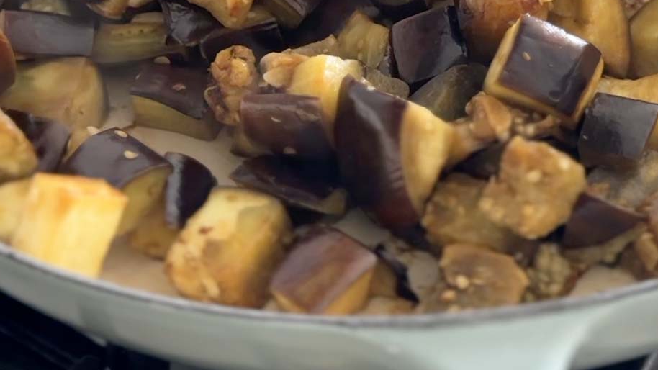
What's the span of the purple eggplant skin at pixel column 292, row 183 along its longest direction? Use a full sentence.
Tip to tip, the purple eggplant skin at pixel column 292, row 183 measures about 2.8 centimeters.
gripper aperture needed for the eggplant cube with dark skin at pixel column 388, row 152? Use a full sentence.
To grasp the eggplant cube with dark skin at pixel column 388, row 152, the gripper must open about 2.8 centimeters.
